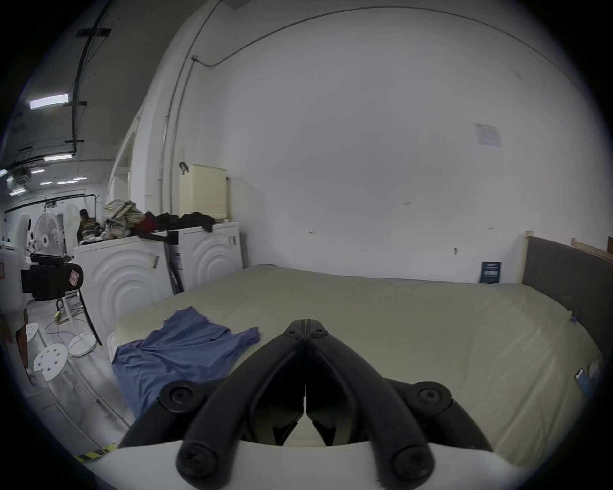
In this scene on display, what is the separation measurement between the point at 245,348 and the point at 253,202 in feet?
4.11

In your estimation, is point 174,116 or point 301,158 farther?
point 174,116

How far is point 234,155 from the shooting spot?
4.948 feet

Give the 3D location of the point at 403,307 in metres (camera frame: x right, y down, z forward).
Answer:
(0.407, 0.261, 0.663)

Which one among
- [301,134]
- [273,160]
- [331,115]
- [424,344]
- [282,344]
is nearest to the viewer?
[282,344]

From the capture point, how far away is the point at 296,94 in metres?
1.16

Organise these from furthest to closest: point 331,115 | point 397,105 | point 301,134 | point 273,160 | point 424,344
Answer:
point 273,160 > point 301,134 > point 331,115 > point 397,105 > point 424,344

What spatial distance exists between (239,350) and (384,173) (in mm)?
1169

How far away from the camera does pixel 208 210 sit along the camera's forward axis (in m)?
1.34

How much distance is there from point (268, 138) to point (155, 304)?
56.42 inches

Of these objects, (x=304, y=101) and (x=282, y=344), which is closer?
(x=282, y=344)

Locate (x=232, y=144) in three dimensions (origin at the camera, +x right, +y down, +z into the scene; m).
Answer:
(-0.728, -0.990, 1.503)

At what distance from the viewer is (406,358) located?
0.39 metres

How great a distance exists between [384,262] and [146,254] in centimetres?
141.8

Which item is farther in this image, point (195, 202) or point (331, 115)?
point (195, 202)

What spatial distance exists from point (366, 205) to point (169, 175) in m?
1.96

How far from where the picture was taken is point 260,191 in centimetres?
143.4

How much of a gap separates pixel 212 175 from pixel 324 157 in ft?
3.09

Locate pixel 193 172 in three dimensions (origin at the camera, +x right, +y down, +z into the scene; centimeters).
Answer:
(-88.3, -57.5, 117.0)

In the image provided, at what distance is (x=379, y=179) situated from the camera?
103.8 cm

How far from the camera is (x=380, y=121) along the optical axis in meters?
0.96

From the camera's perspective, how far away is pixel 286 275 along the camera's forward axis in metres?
1.14

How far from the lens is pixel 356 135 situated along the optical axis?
1.04 meters
